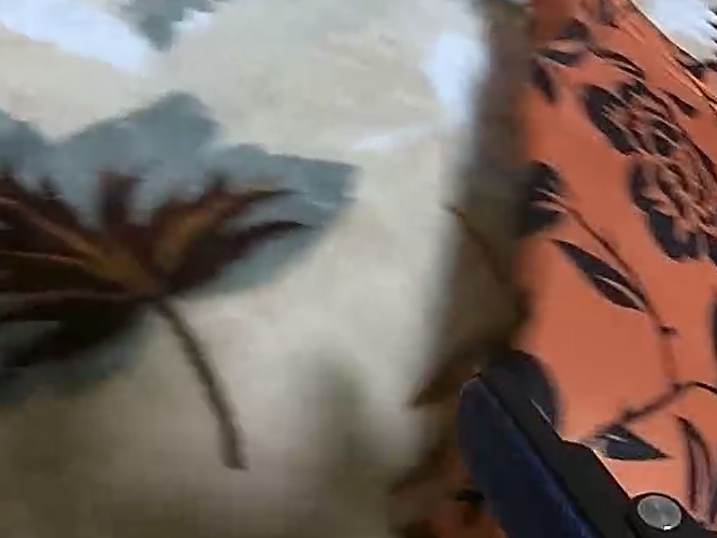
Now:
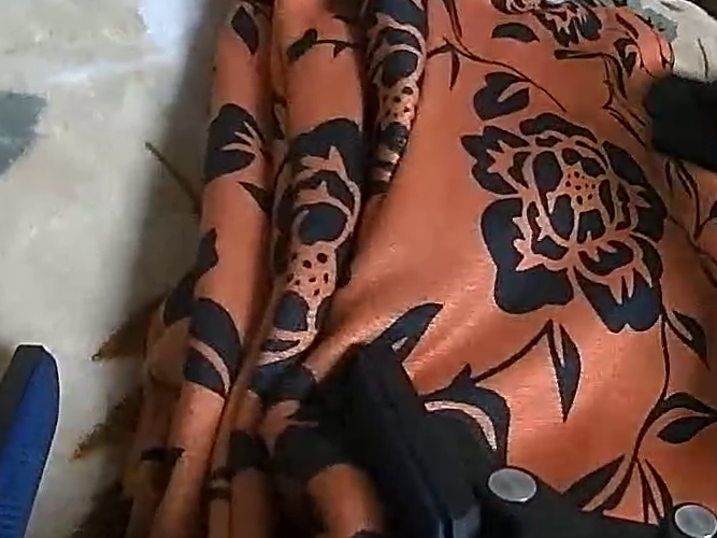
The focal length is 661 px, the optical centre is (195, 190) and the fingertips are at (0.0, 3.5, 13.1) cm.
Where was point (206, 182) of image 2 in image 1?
[516, 239]
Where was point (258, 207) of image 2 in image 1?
[570, 263]
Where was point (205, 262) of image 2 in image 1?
[517, 316]
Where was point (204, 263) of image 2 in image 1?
[516, 317]
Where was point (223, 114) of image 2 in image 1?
[528, 173]
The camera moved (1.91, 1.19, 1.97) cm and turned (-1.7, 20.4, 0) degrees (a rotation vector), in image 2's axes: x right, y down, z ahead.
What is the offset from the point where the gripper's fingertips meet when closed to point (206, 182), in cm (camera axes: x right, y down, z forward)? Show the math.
Same point in image 1: (516, 239)
Lens distortion: too large to triangulate
Depth by eye: about 15.3 cm
Right of the camera = (x - centre x) * depth / focal length = (206 - 195) * 15.3 / 661 = 0.3 cm
Down from the camera = (y - centre y) * depth / focal length = (182 - 190) * 15.3 / 661 = -0.2 cm
Offset = (right, down, depth) - fingertips = (0.3, -0.2, 15.3) - (0.0, 3.5, 13.1) = (0.3, -3.7, 2.2) cm
Is that point where the fingertips would close? no
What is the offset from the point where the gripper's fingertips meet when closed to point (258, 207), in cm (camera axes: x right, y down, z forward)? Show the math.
Same point in image 1: (570, 263)
Lens distortion: too large to triangulate
Depth by eye: about 14.4 cm
Right of the camera = (x - centre x) * depth / focal length = (258 - 195) * 14.4 / 661 = 1.4 cm
Down from the camera = (y - centre y) * depth / focal length = (207 - 190) * 14.4 / 661 = 0.4 cm
Offset = (right, down, depth) - fingertips = (1.4, 0.4, 14.4) - (0.0, 3.5, 13.1) = (1.4, -3.1, 1.3) cm
Is that point where the fingertips would close? no
